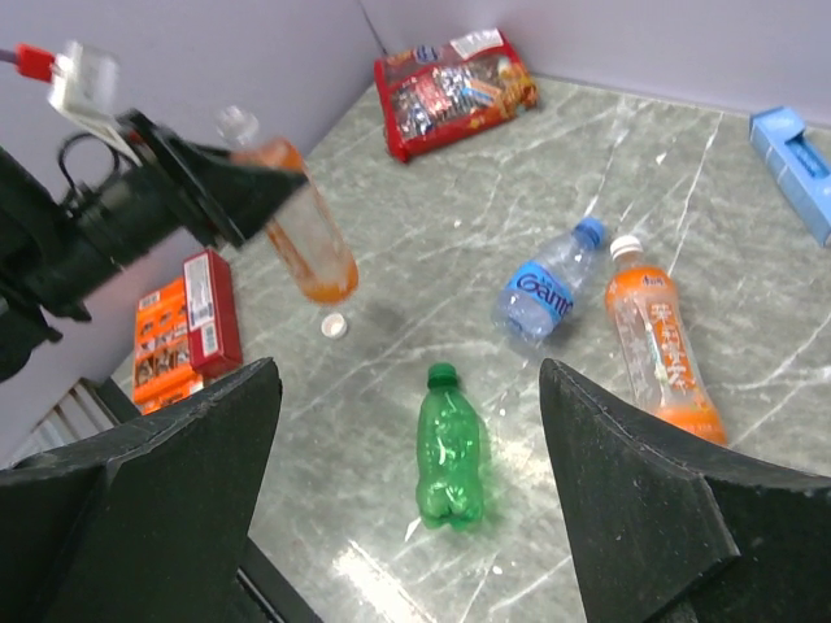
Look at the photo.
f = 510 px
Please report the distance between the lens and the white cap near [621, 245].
Looks like 50.9 centimeters.
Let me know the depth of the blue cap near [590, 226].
The depth is 54.8 centimeters.
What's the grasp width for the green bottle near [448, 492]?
It measures about 5.8 centimeters.
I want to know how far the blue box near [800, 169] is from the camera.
That's 50.1 centimeters.
